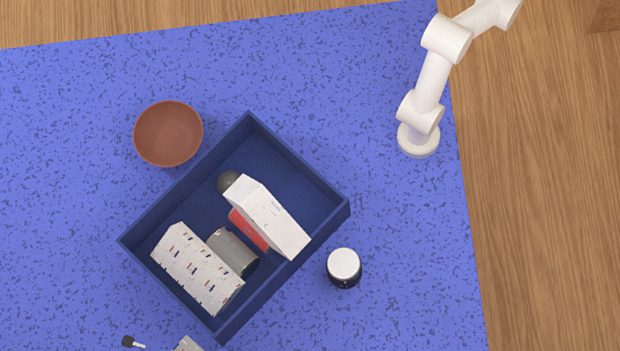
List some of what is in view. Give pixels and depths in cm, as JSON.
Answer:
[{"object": "jar", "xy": [343, 268], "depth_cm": 221.2}, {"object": "bowl", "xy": [167, 133], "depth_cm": 242.6}]

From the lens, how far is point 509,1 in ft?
6.913

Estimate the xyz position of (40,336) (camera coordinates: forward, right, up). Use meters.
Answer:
(2.310, -0.584, -0.348)

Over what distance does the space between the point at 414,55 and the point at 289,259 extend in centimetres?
58.9

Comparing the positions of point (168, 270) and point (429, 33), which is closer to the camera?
point (429, 33)

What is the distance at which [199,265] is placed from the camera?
7.324 feet

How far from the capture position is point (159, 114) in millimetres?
2423

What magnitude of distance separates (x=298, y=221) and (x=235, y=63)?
1.338 ft

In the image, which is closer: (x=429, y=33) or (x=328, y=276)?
(x=429, y=33)

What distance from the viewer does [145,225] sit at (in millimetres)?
2292

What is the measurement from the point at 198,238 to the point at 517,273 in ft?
3.891

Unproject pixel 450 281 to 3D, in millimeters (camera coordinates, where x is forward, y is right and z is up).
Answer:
(2283, 300, -226)

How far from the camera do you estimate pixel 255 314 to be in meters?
2.292

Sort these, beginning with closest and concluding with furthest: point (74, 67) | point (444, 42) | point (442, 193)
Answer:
point (444, 42), point (442, 193), point (74, 67)

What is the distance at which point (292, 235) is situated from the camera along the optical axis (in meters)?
2.174

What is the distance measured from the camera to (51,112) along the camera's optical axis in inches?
97.06

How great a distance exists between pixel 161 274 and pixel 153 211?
5.90 inches

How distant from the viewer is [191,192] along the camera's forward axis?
2.373 metres
